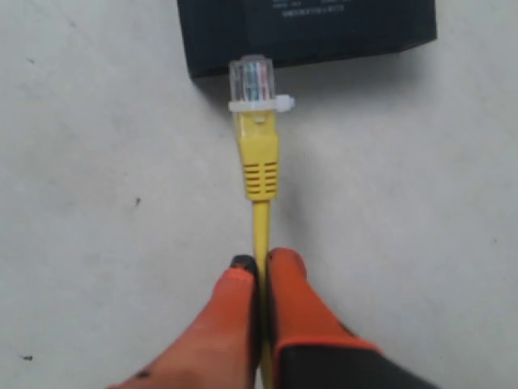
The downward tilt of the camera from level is 78 degrees.
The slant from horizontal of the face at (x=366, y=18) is 2 degrees.
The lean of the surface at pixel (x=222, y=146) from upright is 90 degrees.
